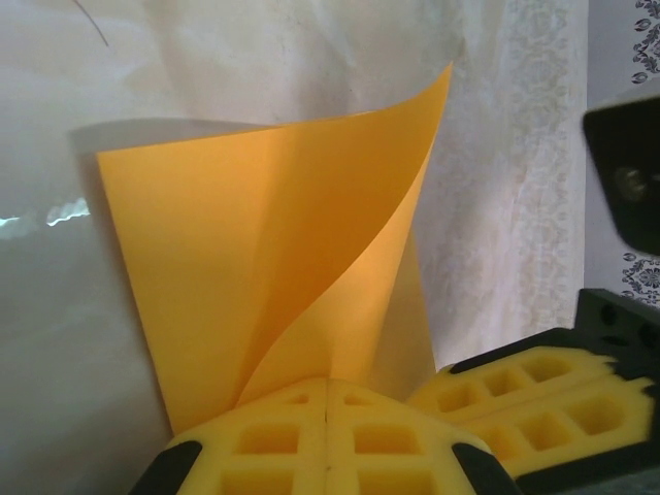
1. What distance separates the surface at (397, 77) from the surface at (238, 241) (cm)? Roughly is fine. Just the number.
8
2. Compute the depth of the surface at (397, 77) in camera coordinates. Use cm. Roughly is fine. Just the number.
13
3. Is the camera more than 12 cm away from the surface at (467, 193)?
yes
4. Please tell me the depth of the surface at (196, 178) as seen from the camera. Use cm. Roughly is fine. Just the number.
7
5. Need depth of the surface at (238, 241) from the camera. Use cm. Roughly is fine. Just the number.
8
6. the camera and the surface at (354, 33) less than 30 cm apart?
yes
